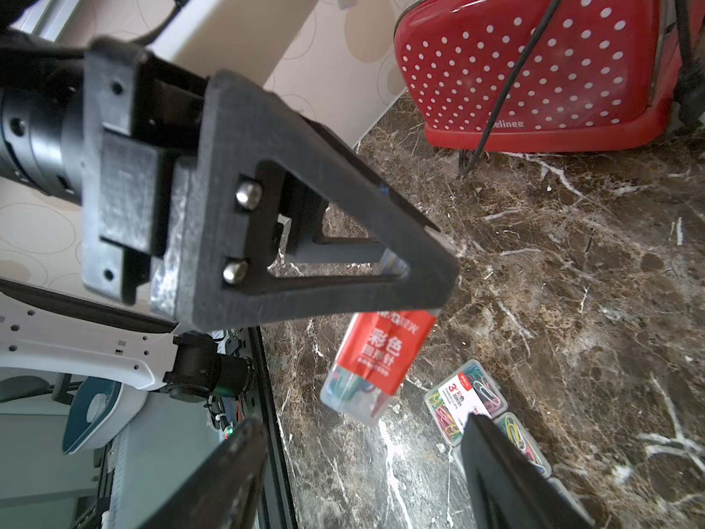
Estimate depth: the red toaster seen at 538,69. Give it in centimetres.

26.9 centimetres.

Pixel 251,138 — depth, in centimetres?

7.3 centimetres.

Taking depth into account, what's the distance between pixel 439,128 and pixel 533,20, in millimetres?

184 millimetres.

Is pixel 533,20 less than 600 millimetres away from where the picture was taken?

Yes.

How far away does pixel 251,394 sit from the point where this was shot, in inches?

20.0 inches.

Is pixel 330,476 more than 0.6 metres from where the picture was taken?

No.

